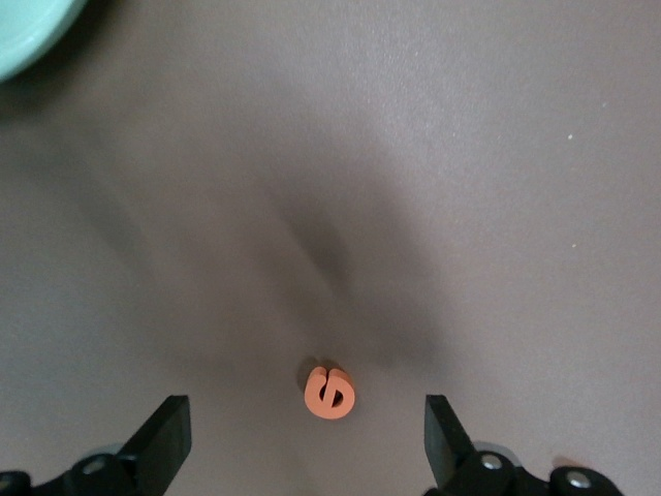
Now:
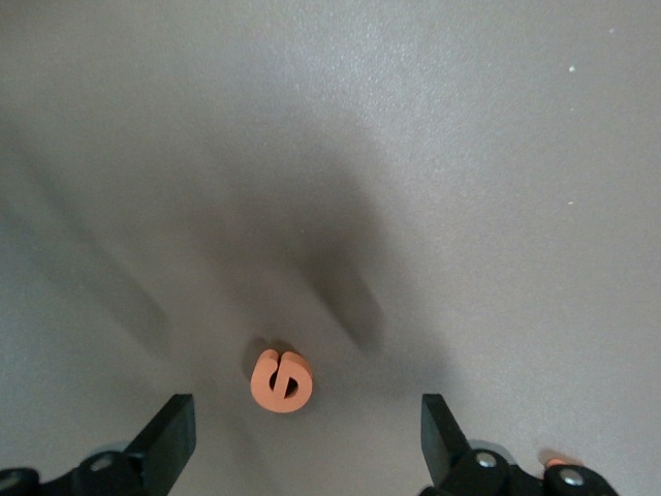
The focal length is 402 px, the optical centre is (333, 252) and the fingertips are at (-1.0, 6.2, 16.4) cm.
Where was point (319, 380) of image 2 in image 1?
[361, 391]
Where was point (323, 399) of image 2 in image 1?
[364, 407]
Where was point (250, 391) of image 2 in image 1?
[304, 401]
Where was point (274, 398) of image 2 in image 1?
[323, 407]
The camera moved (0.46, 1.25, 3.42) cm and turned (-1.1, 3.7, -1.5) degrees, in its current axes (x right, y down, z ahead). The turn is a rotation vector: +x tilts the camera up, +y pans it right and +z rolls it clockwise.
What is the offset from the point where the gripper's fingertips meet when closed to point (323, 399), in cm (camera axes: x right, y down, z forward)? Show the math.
Same point in image 1: (364, 407)
Lens distortion: small
Corrected for the turn = (364, 407) rotated by (1.1, -3.7, 1.5) degrees = (334, 398)
Parallax in x = 334 - 323 = 11 px
Pixels from centre = 334 - 333 = 1 px
Depth = (focal length × move right - pixels from centre × move ahead) / parallax = (402 × 0.46 - 1 × 3.42) / 11 = (184.92 - 3.42) / 11 = 181.5 / 11 = 16.5 cm
Right of the camera = (x - centre x) × depth / focal length = (323 - 333) × 16.5 / 402 = -0.4 cm
Down from the camera = (y - centre y) × depth / focal length = (399 - 252) × 16.5 / 402 = 6.0 cm
Offset = (right, down, depth) - fingertips = (-0.4, 6.0, 16.5) - (-1.0, 6.2, 16.4) = (0.6, -0.2, 0.1) cm
Would closing now pinch that exact spot? yes
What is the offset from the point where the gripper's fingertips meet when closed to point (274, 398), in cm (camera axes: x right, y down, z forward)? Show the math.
Same point in image 1: (323, 407)
Lens distortion: small
Corrected for the turn = (323, 407) rotated by (1.1, -3.7, 1.5) degrees = (293, 398)
Parallax in x = 293 - 274 = 19 px
Pixels from centre = 293 - 333 = -40 px
Depth = (focal length × move right - pixels from centre × move ahead) / parallax = (402 × 0.46 - (-40) × 3.42) / 19 = (184.92 - (-136.8)) / 19 = 321.72 / 19 = 16.9 cm
Right of the camera = (x - centre x) × depth / focal length = (274 - 333) × 16.9 / 402 = -2.5 cm
Down from the camera = (y - centre y) × depth / focal length = (398 - 252) × 16.9 / 402 = 6.1 cm
Offset = (right, down, depth) - fingertips = (-2.5, 6.1, 16.9) - (-1.0, 6.2, 16.4) = (-1.5, -0.1, 0.5) cm
Would closing now pinch that exact spot? yes
